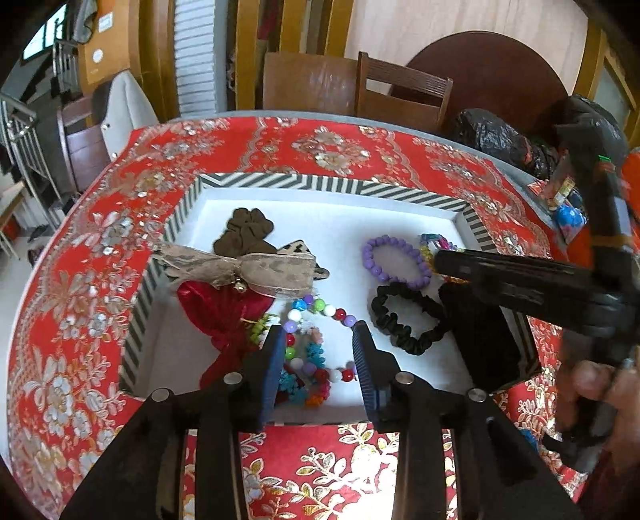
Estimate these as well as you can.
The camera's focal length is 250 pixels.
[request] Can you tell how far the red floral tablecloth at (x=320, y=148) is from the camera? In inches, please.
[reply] That's 14.6 inches.
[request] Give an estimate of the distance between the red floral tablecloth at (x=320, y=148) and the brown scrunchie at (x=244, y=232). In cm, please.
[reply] Approximately 24.3 centimetres.
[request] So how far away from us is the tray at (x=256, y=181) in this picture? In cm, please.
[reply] Somewhere near 24.7 centimetres.
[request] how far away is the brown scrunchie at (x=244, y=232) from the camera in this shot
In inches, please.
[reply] Approximately 8.1 inches.
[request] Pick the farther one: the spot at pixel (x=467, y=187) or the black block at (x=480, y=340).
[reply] Probably the spot at pixel (x=467, y=187).
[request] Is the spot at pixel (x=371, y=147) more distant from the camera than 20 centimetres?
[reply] Yep
